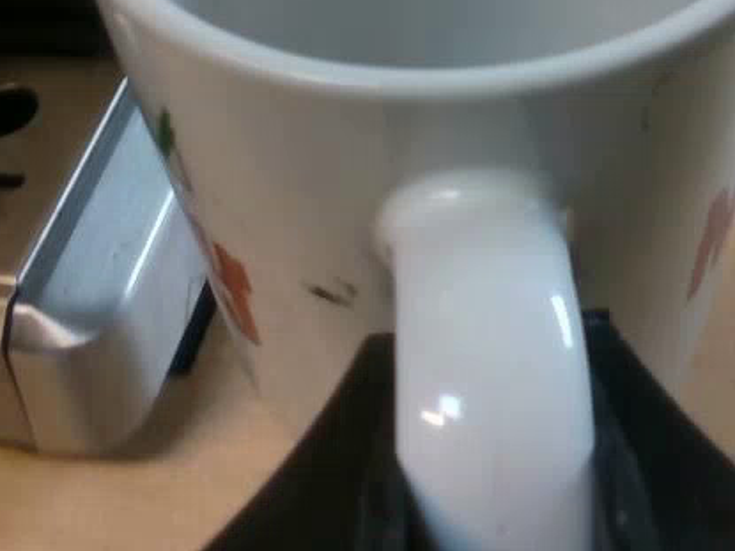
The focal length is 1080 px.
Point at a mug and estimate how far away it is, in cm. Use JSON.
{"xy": [454, 55], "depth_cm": 18.6}
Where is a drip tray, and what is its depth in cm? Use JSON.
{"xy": [82, 286], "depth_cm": 26.0}
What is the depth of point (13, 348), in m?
0.254
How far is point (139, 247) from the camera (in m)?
0.270
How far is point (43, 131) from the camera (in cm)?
29.0
